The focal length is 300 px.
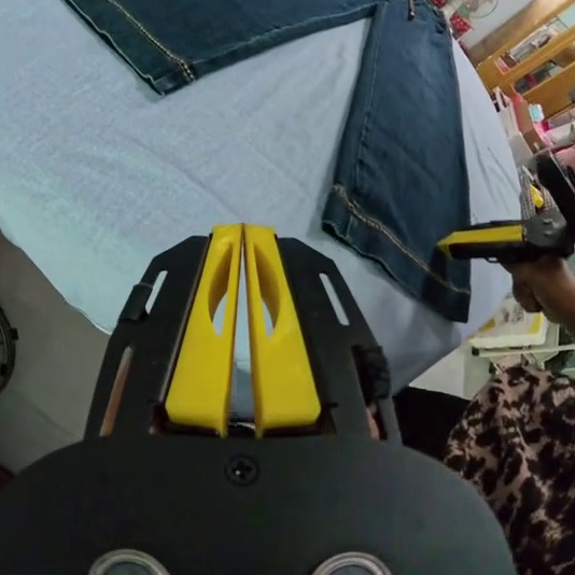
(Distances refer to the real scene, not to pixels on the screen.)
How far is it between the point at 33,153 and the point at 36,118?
1.61 inches

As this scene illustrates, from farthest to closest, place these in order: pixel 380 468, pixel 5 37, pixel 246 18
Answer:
pixel 246 18 > pixel 5 37 > pixel 380 468

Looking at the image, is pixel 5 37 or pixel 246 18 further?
pixel 246 18

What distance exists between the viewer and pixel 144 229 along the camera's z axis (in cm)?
24.8

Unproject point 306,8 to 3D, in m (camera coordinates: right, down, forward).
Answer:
(0.058, -0.511, 0.412)

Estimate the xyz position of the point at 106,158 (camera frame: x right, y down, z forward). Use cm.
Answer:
(-17.0, -11.8, 23.4)

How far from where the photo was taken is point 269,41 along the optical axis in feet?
1.171

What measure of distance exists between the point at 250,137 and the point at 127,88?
15.2cm

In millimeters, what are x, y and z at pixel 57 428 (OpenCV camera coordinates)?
(-758, 528, 806)

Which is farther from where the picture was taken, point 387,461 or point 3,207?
point 3,207

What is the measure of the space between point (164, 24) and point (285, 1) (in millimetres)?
268

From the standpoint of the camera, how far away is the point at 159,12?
0.876 feet

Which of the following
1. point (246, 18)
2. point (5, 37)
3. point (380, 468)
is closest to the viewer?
point (380, 468)

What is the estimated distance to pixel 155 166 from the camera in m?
0.259

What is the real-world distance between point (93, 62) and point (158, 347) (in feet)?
1.146

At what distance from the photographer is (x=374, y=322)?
0.407 metres

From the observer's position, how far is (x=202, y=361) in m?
0.075

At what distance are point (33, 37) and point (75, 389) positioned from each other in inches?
40.66

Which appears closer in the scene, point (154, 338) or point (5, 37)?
point (154, 338)

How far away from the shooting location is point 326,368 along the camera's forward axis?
0.254 feet

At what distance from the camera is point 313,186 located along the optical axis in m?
0.363

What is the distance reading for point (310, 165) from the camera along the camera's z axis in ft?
1.198

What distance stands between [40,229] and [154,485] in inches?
10.54
